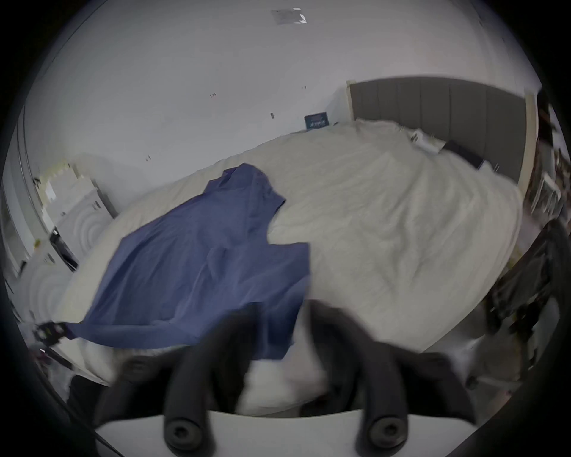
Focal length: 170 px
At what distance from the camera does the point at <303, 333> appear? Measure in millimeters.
164 mm.

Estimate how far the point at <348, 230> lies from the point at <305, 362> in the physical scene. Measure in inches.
8.0 in.

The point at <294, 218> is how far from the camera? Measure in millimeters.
321 mm.

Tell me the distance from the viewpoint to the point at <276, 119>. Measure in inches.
40.3 in.

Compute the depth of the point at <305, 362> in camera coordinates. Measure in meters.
0.140 m.

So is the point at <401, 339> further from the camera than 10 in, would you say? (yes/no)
No.

